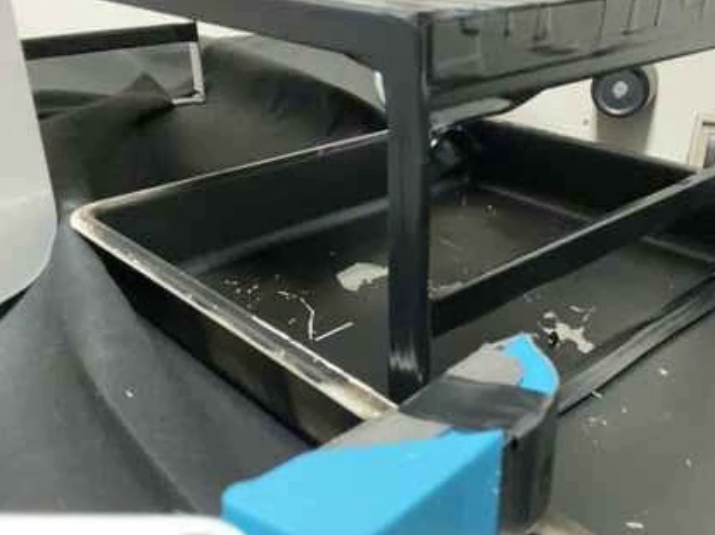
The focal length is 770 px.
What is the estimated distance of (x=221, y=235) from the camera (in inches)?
16.26

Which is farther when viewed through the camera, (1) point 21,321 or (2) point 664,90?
(2) point 664,90

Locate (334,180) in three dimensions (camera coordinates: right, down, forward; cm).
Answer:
(-1.3, -5.1, 45.2)

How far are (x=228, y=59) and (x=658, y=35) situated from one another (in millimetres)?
588

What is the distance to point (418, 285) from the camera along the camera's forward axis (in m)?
0.208

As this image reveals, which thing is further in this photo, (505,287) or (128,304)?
(128,304)

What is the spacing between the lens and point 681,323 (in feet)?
1.107

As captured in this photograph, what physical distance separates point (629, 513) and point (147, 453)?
5.90 inches

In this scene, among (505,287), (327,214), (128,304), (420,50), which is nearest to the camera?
(420,50)

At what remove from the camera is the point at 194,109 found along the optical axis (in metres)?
0.708

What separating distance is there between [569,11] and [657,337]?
170mm

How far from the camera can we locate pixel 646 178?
429 mm

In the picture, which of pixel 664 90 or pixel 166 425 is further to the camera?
pixel 664 90

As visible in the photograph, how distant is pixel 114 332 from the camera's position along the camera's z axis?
0.966 ft

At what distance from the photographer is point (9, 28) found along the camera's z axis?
0.336 metres

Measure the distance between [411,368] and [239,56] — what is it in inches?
24.31

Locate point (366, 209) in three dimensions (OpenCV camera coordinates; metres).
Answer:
(0.006, -0.035, 0.469)

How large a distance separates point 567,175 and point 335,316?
0.635 feet

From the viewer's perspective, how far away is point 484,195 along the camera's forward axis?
0.497m

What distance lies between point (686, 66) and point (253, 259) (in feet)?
1.008

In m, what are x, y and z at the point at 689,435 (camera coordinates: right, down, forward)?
(0.121, 0.061, 0.272)

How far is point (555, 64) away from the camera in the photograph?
0.215 meters

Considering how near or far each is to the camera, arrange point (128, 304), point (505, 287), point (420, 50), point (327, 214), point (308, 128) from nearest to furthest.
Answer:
1. point (420, 50)
2. point (505, 287)
3. point (128, 304)
4. point (327, 214)
5. point (308, 128)
